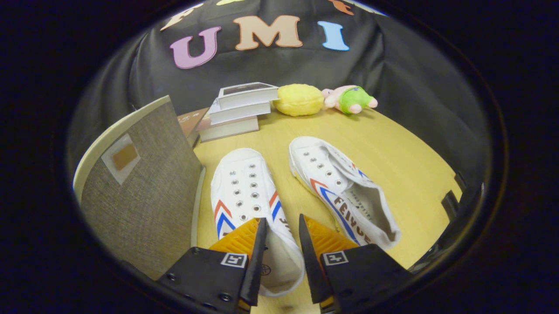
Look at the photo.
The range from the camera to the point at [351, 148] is 28.7 cm.
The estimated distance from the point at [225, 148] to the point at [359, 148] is 30.6 cm.
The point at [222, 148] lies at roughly 31.1 cm from the camera.
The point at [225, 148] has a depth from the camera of 31.1 cm.
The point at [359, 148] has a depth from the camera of 28.7 cm.
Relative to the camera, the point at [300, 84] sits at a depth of 39.5 cm.
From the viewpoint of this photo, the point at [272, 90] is 33.0 cm away.
